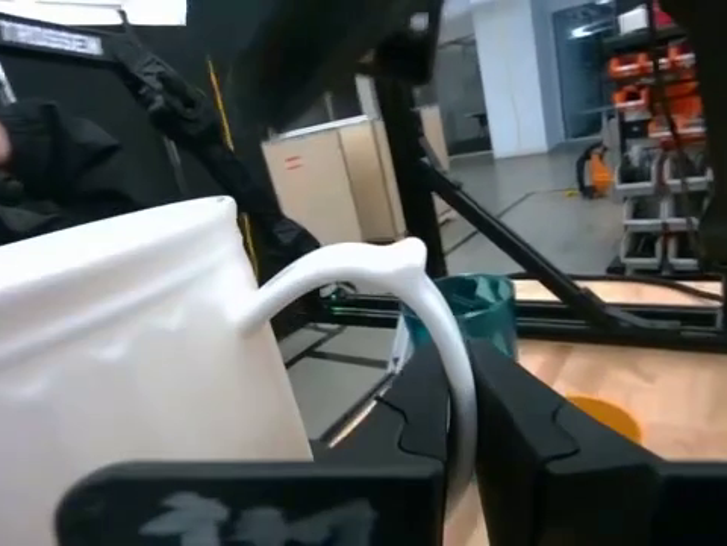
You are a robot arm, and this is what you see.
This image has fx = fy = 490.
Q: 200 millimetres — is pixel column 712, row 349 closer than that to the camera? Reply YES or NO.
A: NO
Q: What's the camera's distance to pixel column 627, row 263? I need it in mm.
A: 1962 millimetres
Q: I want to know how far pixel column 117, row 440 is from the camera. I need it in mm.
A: 82 millimetres
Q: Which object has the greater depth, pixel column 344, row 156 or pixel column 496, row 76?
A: pixel column 496, row 76
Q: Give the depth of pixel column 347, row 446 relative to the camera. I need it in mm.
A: 62 millimetres
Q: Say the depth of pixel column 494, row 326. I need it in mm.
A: 349 millimetres
